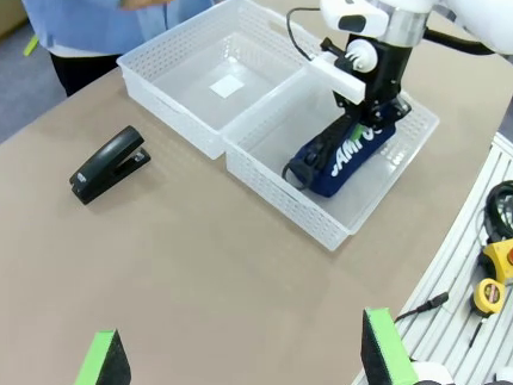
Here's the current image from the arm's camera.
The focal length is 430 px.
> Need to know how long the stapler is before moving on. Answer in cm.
In the real world, the longest dimension of the stapler is about 11.9 cm.
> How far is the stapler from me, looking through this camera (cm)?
The distance between the lens and the stapler is 56.3 cm.
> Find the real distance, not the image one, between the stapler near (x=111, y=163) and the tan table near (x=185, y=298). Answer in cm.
Going straight from the stapler to the tan table covers 20.2 cm.
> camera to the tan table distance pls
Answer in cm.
By my estimate, the tan table is 52.0 cm from the camera.
